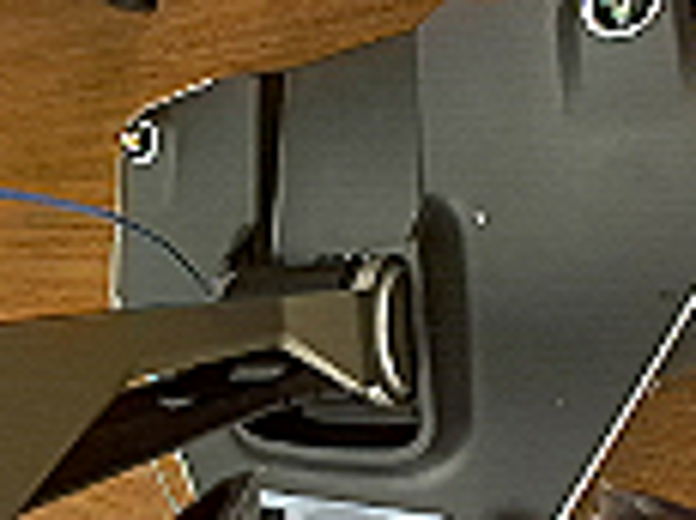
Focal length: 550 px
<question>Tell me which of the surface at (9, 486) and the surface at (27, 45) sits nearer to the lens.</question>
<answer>the surface at (9, 486)</answer>
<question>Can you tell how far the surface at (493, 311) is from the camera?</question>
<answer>around 44.4 cm</answer>
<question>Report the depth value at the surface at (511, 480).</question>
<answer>around 42.2 cm</answer>
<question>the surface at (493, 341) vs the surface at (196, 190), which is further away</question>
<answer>the surface at (196, 190)</answer>
